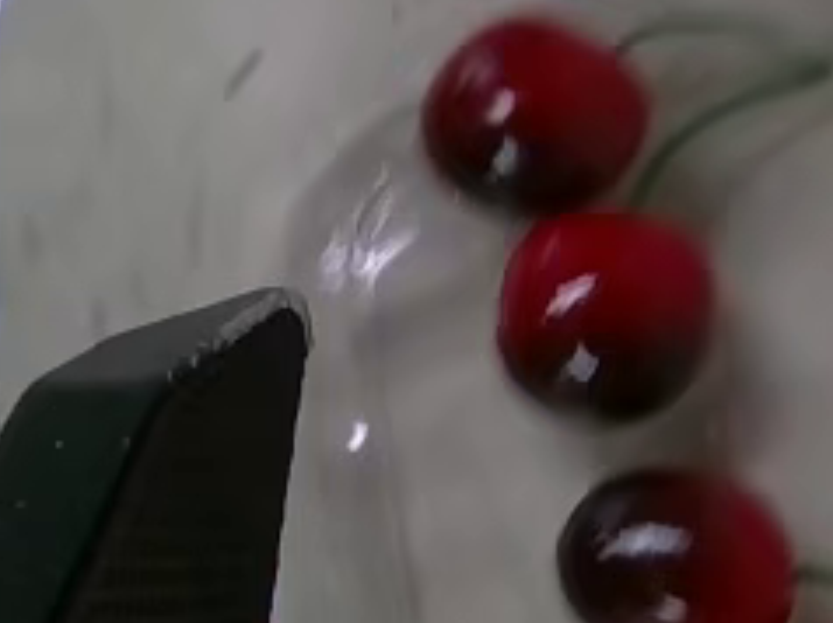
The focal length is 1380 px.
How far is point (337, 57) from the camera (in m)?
0.222
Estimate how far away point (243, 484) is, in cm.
8.8
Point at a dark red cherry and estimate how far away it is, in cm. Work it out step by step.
Position in the image: (603, 292)
Edges: (588, 414), (622, 210)
Apparent size = √((622 − 588)² + (414 − 210)²) = 207 px
Physical size ≈ 2.8 cm
Distance = focal length × physical size / apparent size = 1380 × 2.8 / 207 = 18.7 cm
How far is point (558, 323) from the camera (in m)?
0.180
